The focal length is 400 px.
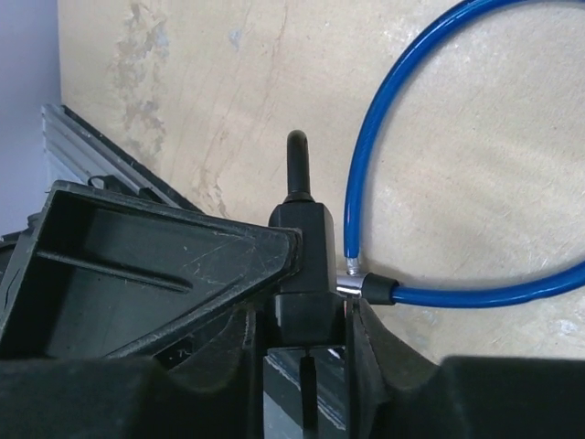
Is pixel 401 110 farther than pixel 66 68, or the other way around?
pixel 66 68

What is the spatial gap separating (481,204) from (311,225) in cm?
15.6

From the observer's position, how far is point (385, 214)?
29.2cm

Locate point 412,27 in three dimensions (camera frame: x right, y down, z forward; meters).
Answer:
(0.076, -0.121, 0.247)

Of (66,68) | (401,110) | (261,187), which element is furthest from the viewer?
(66,68)

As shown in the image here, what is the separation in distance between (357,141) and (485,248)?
0.11 meters

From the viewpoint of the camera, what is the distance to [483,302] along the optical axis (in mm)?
246

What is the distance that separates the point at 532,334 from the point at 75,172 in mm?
630

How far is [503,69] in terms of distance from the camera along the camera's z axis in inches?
8.65

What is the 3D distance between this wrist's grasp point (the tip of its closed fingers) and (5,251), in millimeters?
139

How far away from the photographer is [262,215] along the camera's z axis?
0.38m

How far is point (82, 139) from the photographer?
0.58 meters

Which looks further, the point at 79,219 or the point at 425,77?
the point at 425,77

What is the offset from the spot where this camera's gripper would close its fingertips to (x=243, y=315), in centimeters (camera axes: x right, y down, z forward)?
(-2.2, -0.6, -1.6)

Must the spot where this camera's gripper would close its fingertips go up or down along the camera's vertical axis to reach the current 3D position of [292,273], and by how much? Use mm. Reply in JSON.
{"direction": "up", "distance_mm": 20}

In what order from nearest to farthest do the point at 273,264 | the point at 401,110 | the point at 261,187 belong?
the point at 273,264 → the point at 401,110 → the point at 261,187

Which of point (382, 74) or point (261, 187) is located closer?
point (382, 74)

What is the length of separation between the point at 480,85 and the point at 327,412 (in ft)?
1.01

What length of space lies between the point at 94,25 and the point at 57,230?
463 mm

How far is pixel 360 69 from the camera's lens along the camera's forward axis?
10.94 inches

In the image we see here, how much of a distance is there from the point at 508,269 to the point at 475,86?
11.5 centimetres

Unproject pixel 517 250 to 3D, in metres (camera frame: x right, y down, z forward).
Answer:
(0.140, 0.019, 0.237)

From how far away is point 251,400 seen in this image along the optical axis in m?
0.10

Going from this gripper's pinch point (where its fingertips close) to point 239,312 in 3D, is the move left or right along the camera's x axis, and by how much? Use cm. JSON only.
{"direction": "left", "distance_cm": 2.4}

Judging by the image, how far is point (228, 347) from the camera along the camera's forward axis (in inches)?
3.90

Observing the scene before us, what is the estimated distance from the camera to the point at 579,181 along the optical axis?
0.21 m

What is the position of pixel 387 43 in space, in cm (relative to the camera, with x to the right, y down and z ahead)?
(6.3, -11.7, 26.1)
